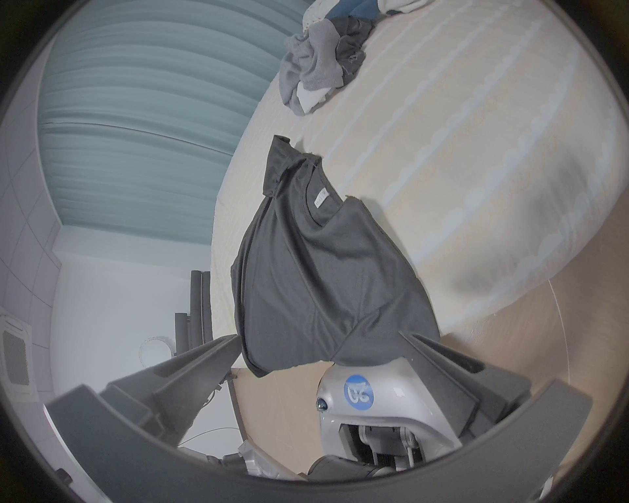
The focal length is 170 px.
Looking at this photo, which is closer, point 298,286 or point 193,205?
point 298,286

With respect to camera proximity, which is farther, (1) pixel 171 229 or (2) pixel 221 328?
(1) pixel 171 229

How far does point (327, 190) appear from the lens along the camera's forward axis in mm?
268

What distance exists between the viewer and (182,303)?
2120 millimetres

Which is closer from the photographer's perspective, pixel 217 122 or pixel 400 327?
pixel 400 327

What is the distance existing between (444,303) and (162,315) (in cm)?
301.5

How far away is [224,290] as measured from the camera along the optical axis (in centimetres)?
72.3

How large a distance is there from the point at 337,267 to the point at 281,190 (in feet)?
0.755

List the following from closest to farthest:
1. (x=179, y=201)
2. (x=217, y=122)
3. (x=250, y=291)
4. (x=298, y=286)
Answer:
(x=298, y=286) → (x=250, y=291) → (x=217, y=122) → (x=179, y=201)

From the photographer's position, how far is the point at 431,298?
0.141m

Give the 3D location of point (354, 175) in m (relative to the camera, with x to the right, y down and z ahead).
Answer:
(0.060, -0.111, 0.229)

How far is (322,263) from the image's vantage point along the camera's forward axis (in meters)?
0.255

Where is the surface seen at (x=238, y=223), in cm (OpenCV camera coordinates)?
(-31.2, -11.9, 66.1)

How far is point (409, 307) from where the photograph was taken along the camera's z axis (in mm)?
146

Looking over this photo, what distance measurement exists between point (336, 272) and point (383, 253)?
3.12 inches

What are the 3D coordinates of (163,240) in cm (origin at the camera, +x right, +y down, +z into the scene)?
(-229.4, -17.3, 205.5)

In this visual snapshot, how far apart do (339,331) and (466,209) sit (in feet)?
0.658

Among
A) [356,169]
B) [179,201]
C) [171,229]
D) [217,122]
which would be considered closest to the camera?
[356,169]

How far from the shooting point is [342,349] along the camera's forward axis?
20.6 cm

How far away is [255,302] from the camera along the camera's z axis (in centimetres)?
43.3

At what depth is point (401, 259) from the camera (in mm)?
158

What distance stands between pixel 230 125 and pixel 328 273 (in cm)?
170.8

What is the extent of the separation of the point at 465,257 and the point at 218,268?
3.461ft
